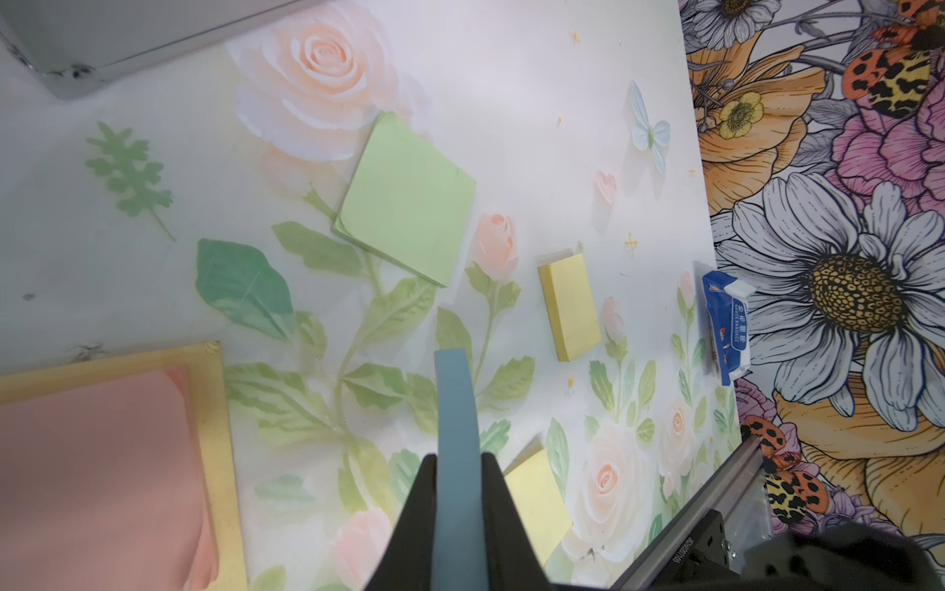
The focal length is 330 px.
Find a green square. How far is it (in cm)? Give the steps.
Location: (408, 200)
Opposite edges: (356, 169), (466, 224)
Size in the image = sqrt((466 - 356)^2 + (224 - 169)^2) = 123 px
Real size ≈ 7.9 cm
Depth = focal length * real size / size in the image = 330 * 7.9 / 123 = 21.2 cm
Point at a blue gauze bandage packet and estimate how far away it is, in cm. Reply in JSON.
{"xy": [726, 290], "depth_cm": 45.6}
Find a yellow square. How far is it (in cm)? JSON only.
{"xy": [566, 284], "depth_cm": 28.2}
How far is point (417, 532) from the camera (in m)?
0.07
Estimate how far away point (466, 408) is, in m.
0.10
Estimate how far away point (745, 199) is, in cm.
54.6
